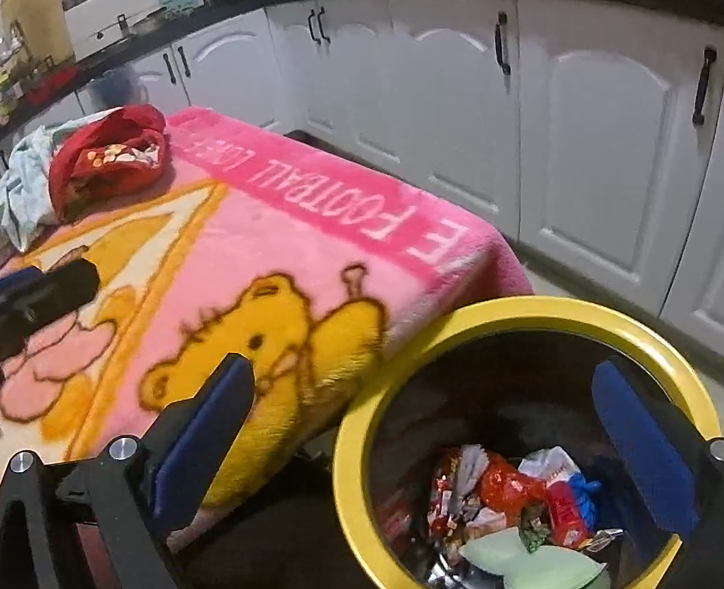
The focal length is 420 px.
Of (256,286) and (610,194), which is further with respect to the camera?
(610,194)

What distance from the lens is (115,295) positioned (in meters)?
0.382

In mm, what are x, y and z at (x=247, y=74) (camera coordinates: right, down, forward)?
(-492, -863, 1489)

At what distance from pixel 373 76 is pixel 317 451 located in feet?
3.520

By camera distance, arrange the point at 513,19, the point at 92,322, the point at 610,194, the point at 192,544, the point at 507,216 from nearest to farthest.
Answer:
1. the point at 192,544
2. the point at 92,322
3. the point at 513,19
4. the point at 610,194
5. the point at 507,216

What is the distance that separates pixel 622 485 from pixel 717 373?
0.582 metres

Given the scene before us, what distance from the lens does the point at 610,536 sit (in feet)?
0.955

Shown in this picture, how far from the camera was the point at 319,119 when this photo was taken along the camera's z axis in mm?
1536

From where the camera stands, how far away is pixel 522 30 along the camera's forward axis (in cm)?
60.3

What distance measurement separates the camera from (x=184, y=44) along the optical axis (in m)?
1.291

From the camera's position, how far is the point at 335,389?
28.0cm

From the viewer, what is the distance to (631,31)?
1.428ft

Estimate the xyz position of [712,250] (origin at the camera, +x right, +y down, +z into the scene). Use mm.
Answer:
(582, -57, 522)

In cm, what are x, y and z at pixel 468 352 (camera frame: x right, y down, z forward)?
(8.9, 5.0, 34.8)

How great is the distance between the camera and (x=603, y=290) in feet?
2.765

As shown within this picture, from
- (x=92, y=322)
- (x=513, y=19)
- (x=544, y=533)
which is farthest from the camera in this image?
(x=513, y=19)

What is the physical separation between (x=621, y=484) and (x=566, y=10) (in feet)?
2.249

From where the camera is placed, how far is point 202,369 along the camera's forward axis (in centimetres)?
29.4

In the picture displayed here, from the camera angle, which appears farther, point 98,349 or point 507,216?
point 507,216

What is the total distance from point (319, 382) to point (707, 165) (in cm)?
62.5

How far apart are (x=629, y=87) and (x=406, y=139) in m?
0.709

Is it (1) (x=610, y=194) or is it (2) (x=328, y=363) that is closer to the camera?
(2) (x=328, y=363)

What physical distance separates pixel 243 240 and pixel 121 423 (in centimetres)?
20.8
